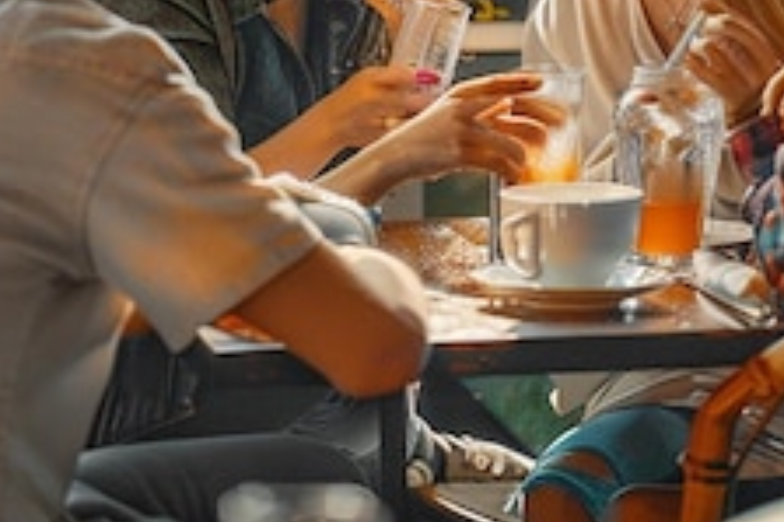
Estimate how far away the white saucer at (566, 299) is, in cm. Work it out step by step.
Edges: (459, 285), (678, 284)
Physical size: about 21.6 cm
Size in the image = sqrt((678 - 459)^2 + (285 - 284)^2) = 219 px
Focal length: about 3190 px
Depth = focal length * physical size / size in the image = 3190 * 21.6 / 219 = 314.6 cm
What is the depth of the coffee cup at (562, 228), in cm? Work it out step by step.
Edges: (501, 233), (637, 233)
Physical size: about 13.6 cm
Size in the image = 637 - 501 = 136 px
Depth = focal length * physical size / size in the image = 3190 * 13.6 / 136 = 319.0 cm
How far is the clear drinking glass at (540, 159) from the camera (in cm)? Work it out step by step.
Edges: (550, 72), (496, 263)
Physical size: about 21.1 cm
Size in the image = sqrt((550 - 496)^2 + (263 - 72)^2) = 198 px
Depth = focal length * physical size / size in the image = 3190 * 21.1 / 198 = 339.9 cm
